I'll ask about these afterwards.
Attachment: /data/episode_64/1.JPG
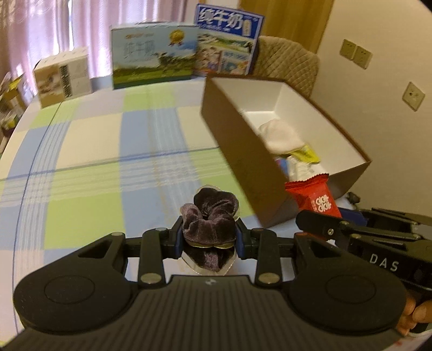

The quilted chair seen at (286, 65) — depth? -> 76.5 cm
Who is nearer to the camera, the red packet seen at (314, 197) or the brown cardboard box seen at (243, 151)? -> the red packet
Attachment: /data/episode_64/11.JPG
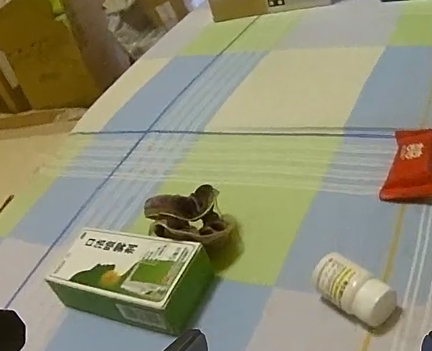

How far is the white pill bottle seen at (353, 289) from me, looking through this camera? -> 26.8 cm
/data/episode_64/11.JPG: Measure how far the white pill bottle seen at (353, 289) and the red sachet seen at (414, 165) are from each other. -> 11.9 cm
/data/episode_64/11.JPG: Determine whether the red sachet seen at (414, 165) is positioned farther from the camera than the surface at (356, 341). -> yes
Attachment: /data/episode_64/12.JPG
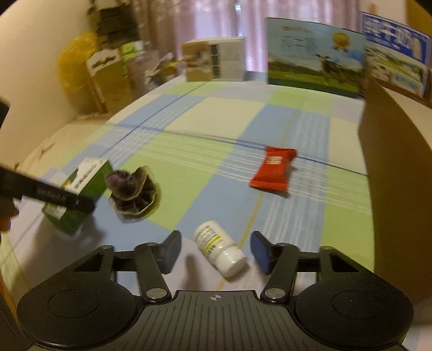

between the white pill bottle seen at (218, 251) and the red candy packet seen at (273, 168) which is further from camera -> the red candy packet
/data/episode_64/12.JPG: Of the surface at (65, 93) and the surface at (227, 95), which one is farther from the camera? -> the surface at (65, 93)
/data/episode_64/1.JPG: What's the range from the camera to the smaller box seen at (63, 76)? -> 41.6 cm
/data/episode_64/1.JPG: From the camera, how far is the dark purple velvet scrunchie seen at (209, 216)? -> 13.3 cm
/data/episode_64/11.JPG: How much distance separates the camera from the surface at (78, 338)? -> 33.6 cm
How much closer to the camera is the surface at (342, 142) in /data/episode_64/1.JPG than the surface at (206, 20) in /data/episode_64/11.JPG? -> 39.2 cm
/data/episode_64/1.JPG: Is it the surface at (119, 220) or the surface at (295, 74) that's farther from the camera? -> the surface at (295, 74)
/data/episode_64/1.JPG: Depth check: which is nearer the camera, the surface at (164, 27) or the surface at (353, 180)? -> the surface at (353, 180)
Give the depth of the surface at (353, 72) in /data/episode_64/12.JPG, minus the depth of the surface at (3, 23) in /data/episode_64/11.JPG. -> -92.8 cm
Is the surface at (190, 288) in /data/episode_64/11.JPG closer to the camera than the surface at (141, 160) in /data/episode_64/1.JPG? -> yes
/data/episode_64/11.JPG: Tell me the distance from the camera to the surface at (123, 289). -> 31.7 cm
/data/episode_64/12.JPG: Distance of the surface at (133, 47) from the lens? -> 108.9 cm
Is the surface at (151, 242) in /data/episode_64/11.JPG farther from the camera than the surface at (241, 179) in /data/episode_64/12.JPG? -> yes
